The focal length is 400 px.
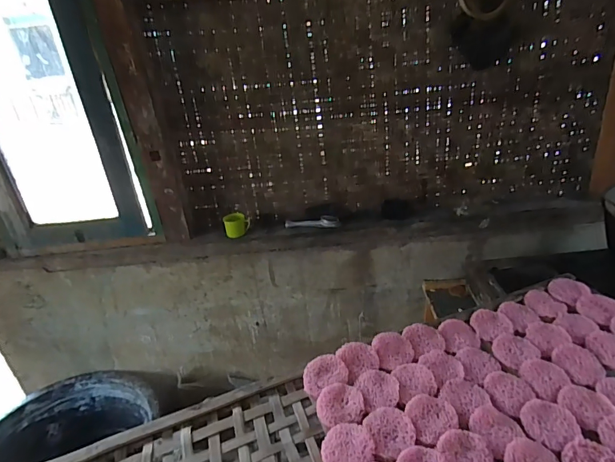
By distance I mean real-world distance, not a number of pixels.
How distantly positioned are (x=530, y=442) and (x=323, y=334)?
1.022 metres

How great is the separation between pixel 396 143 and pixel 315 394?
0.957 metres

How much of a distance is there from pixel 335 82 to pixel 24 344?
158.0 centimetres

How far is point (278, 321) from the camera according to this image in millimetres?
1544

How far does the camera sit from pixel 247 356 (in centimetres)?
162.4

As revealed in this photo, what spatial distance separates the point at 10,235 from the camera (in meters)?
1.405

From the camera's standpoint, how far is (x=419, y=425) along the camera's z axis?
620mm

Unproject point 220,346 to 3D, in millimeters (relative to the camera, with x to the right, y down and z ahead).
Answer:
(-344, 458, 1598)

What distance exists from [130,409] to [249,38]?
4.750ft

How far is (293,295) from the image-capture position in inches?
58.10

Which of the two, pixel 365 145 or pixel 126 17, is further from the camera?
pixel 365 145

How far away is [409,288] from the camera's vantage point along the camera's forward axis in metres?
1.467

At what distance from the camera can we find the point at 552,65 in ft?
4.237

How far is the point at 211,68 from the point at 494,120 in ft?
3.188

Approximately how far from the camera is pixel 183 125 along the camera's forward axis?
1.352m

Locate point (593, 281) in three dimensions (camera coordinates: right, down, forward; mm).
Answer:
(876, 156, 1204)

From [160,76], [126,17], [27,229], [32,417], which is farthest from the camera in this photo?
[32,417]

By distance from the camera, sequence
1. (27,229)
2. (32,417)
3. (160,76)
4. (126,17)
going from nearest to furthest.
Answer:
(126,17) < (160,76) < (27,229) < (32,417)

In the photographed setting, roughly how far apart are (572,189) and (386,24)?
936mm

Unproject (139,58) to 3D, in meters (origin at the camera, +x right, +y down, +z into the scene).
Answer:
(-0.505, -0.520, 1.195)

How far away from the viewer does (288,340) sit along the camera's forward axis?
158.7 centimetres

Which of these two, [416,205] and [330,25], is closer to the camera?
[330,25]

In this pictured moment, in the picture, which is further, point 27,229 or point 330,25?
point 27,229
